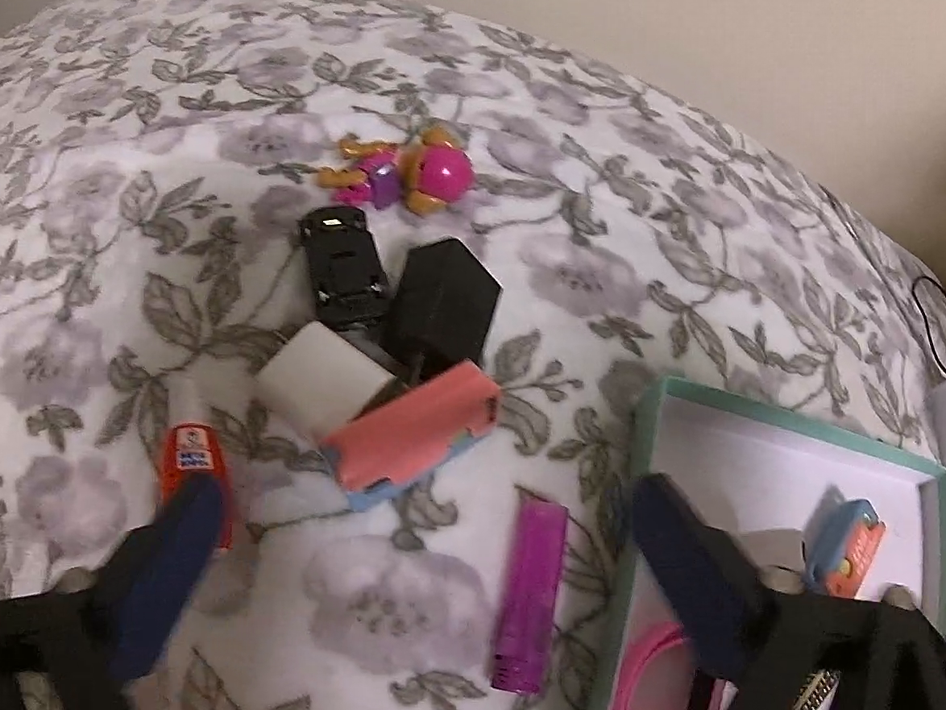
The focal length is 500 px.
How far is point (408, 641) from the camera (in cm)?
16.7
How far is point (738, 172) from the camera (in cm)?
35.7
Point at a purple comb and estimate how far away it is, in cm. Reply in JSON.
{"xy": [522, 647], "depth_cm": 16.2}
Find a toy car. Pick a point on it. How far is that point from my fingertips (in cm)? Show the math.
Where the fingertips would meet: pixel (423, 466), depth: about 13.1 cm
Toy car: pixel (347, 280), depth: about 21.6 cm
Forward = object depth - fingertip depth = 21.6 - 13.1 = 8.5 cm
Right of the fingertips: about -3.4 cm
Down from the fingertips: about -6.0 cm
Total distance = sqrt(forward^2 + right^2 + down^2) = sqrt(8.5^2 + (-3.4)^2 + (-6.0)^2) = 10.9 cm
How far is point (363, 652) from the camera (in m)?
0.163
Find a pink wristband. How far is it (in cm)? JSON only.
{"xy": [706, 691], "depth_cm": 14.6}
